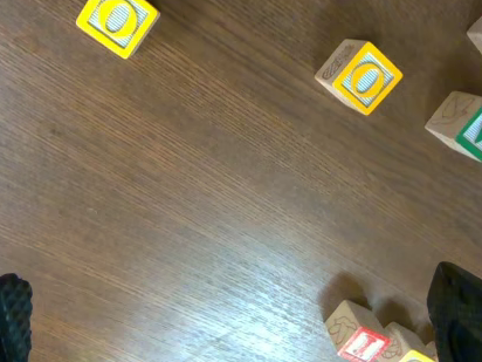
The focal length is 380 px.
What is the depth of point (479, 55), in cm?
24.5
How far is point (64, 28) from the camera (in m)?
0.22
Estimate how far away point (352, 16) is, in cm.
23.0
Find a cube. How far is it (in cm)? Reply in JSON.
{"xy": [359, 75], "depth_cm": 21.2}
